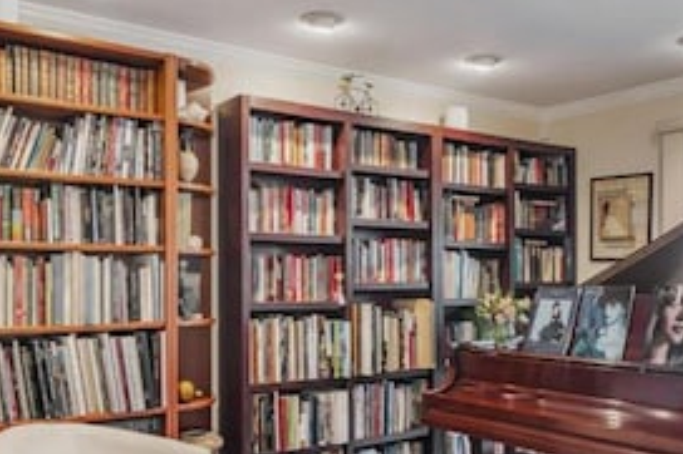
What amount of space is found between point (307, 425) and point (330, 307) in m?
0.64

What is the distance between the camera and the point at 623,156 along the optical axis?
469 centimetres

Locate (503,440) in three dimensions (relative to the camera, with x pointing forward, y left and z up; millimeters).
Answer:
(2837, -667, -880)

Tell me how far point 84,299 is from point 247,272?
802 mm

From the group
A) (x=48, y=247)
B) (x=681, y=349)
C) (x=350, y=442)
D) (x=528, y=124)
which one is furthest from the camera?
(x=528, y=124)

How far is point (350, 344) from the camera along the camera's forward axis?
387 cm

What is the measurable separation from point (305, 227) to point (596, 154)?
225cm

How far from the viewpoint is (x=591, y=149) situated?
4913mm

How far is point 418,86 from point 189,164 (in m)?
1.83

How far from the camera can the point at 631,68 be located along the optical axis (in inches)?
165

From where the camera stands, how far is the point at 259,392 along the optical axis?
3598mm

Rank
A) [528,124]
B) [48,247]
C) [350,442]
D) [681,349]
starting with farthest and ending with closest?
[528,124] > [350,442] > [48,247] > [681,349]

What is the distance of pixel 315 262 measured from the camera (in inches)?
152

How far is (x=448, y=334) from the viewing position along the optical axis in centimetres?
434

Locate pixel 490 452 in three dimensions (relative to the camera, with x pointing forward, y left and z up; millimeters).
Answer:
(4485, -974, -1474)

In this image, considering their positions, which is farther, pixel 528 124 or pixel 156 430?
pixel 528 124

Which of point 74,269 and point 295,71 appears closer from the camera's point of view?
point 74,269

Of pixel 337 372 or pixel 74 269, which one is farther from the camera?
pixel 337 372

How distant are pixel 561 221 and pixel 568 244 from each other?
0.16 meters

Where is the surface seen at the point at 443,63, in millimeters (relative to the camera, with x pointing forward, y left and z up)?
(4187, -592, 923)

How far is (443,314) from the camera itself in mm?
4272

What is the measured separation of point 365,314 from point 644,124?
224 centimetres

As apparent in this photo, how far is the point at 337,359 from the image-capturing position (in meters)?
3.83
